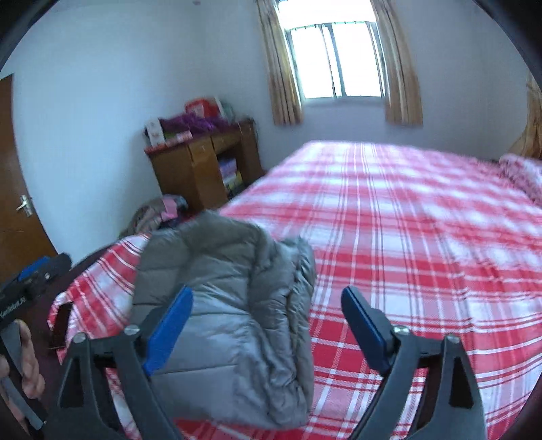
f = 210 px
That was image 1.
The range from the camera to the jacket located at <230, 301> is 10.5 in.
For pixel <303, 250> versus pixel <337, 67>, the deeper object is pixel <337, 67>.
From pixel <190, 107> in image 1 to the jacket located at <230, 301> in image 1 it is 92.2 in.
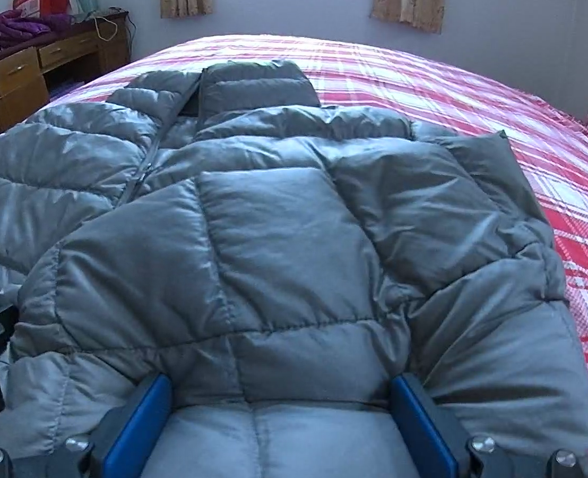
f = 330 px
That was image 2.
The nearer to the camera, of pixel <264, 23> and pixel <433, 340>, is pixel <433, 340>.
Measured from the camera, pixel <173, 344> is 3.7 in away.
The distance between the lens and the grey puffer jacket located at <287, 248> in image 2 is 4.5 in.
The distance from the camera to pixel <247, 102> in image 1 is 84.0 in.
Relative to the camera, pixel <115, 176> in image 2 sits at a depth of 6.9 in.
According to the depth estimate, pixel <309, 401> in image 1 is 5.6 in from the camera.
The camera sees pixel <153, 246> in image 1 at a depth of 13.0 in.
